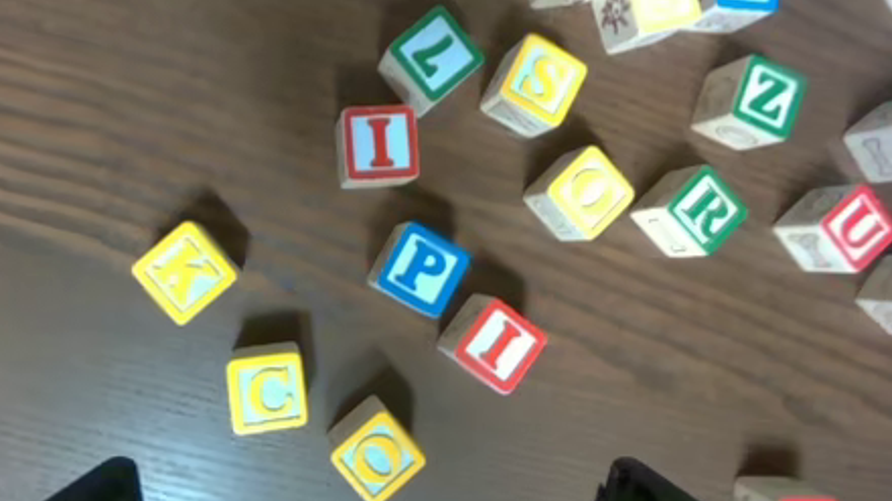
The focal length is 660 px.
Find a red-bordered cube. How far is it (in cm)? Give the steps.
Pixel: (489, 341)
Edge pixels: (456, 314), (527, 368)
Size in pixels = √((527 - 456)² + (368 - 314)²) = 89 px
Real size ≈ 3.7 cm
Distance = focal length · real size / size in pixels = 660 · 3.7 / 89 = 27.4 cm
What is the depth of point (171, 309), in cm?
25.6
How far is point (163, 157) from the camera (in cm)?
28.4
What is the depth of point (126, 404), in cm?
28.4
